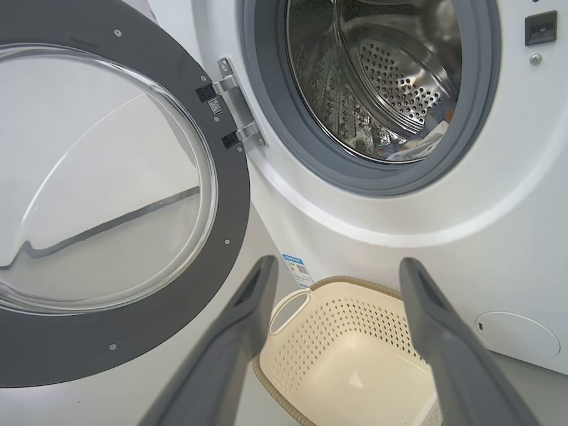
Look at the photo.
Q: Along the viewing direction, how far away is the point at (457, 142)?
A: About 29.4 cm
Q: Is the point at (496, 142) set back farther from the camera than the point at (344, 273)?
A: No
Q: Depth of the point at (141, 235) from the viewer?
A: About 47.1 cm
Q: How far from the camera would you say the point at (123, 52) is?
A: About 40.6 cm
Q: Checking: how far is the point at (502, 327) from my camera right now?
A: About 36.6 cm
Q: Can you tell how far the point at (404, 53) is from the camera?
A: About 59.9 cm
